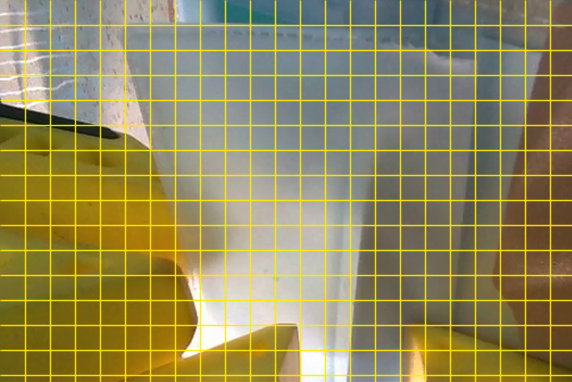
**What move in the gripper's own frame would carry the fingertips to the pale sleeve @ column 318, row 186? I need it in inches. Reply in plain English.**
0.2 inches left, 1.3 inches up and 0.1 inches forward, relative to the hand.

